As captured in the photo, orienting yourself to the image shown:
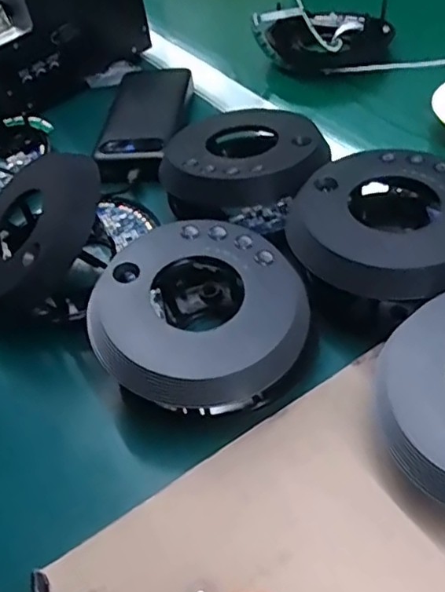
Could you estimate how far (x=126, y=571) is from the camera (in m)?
0.309

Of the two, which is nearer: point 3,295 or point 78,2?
point 3,295

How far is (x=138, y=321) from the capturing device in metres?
0.349

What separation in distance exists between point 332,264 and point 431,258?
0.180ft

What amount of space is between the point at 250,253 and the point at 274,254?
15mm

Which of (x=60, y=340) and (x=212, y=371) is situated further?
(x=60, y=340)

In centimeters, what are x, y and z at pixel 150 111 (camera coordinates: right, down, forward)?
(-6.4, -16.3, 53.6)

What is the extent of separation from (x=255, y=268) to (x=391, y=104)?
305mm

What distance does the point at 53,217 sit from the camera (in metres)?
0.393

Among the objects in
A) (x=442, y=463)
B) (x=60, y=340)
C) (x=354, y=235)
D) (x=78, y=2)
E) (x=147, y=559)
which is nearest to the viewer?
(x=442, y=463)

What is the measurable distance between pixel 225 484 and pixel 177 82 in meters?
0.403

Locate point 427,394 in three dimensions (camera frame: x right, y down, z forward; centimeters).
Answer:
(10.0, 4.8, 30.1)

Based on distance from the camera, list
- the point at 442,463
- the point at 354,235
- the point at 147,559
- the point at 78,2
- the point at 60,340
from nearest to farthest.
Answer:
the point at 442,463, the point at 147,559, the point at 354,235, the point at 60,340, the point at 78,2

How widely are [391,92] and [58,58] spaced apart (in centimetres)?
33.0

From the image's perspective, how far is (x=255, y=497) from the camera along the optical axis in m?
0.331

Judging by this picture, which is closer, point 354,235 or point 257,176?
point 354,235

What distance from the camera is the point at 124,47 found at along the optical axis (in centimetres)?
65.0

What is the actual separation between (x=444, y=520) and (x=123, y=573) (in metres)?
0.165

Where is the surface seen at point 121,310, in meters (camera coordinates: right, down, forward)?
(-0.059, 0.008, 0.353)

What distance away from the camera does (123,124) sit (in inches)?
21.41

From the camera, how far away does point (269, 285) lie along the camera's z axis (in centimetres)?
35.7

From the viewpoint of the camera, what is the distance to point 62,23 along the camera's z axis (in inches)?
22.97

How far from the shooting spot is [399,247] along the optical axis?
0.354 metres
